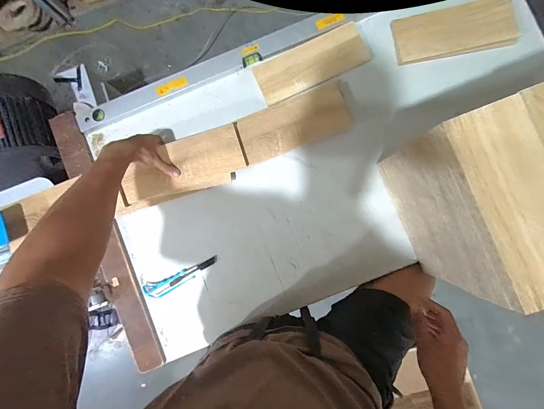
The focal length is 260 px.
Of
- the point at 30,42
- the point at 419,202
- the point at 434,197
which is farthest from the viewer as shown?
the point at 30,42

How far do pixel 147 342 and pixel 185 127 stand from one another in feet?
1.91

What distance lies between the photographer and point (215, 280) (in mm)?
693

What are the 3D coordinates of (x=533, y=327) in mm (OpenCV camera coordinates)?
(1372, 645, 1365)

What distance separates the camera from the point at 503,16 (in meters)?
0.64

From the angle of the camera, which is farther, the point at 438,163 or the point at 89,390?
the point at 89,390

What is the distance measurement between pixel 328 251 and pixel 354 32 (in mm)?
563

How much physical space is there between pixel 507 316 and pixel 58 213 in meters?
2.00

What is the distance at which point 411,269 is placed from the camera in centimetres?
66.7

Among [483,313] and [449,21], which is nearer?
[449,21]

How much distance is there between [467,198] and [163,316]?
2.372 feet

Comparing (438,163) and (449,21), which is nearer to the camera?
(438,163)

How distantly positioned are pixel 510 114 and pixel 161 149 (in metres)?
0.67

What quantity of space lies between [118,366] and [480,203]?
2050mm

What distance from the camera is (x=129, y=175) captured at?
0.63 metres

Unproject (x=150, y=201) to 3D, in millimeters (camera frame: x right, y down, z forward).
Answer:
(-309, -7, 662)

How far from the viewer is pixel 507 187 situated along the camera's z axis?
14.77 inches

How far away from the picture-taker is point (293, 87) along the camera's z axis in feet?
2.27

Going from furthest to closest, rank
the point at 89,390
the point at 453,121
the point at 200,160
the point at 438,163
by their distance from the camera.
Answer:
the point at 89,390 → the point at 200,160 → the point at 438,163 → the point at 453,121

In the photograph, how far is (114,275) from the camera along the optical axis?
680 millimetres

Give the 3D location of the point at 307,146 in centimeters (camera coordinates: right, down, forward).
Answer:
(9.1, -14.9, 66.8)

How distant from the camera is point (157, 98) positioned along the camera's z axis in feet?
2.32

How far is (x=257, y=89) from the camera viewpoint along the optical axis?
2.299 ft
